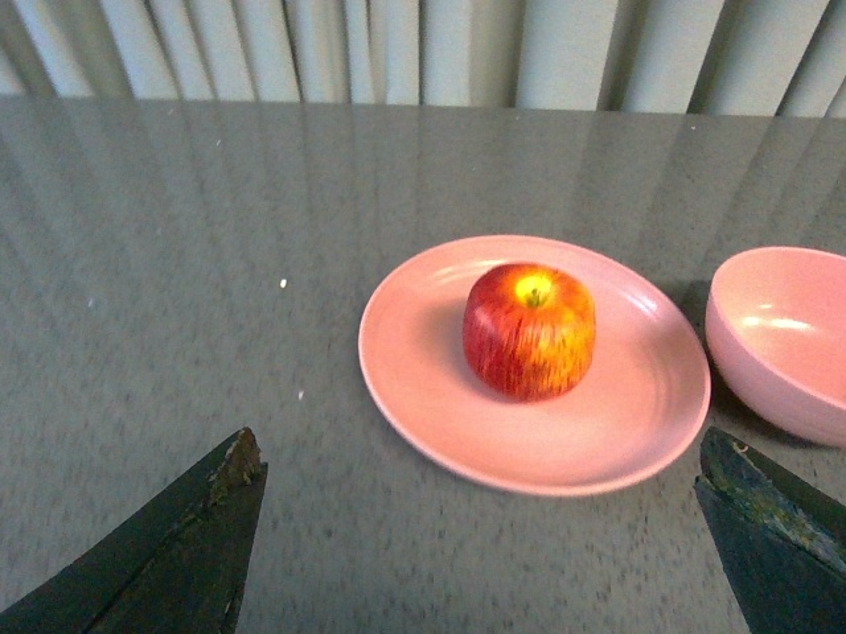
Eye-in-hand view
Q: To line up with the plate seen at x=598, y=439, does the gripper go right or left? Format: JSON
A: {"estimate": "right"}
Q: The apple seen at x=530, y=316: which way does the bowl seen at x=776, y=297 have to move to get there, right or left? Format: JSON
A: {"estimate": "left"}
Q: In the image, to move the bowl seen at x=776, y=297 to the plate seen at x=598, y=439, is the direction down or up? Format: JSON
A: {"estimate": "down"}
